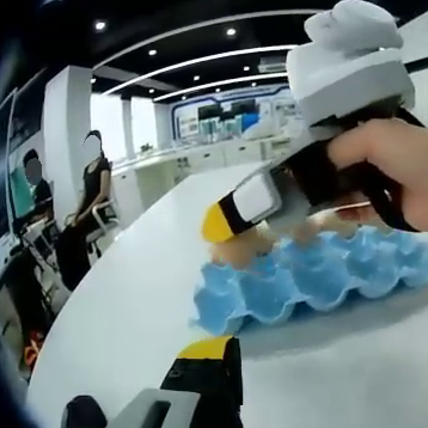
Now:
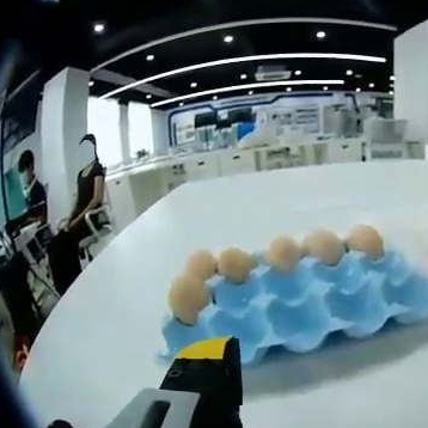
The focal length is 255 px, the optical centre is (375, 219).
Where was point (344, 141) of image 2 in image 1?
hidden
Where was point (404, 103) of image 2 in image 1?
hidden
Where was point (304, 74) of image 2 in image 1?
hidden
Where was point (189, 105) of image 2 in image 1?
[192, 98]
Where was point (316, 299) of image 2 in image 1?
[335, 264]
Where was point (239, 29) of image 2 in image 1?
[241, 22]
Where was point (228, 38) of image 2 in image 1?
[231, 31]
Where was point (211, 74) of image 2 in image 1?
[213, 67]
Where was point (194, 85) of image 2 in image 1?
[197, 78]
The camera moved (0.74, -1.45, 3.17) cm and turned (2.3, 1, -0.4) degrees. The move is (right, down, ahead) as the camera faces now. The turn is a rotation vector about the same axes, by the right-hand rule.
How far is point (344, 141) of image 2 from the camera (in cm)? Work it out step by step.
Same point in image 1: hidden, so can't triangulate
Depth ≈ 280.1 cm
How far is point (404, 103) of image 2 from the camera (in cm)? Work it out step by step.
Same point in image 1: hidden, so can't triangulate
Depth ≈ 376.5 cm
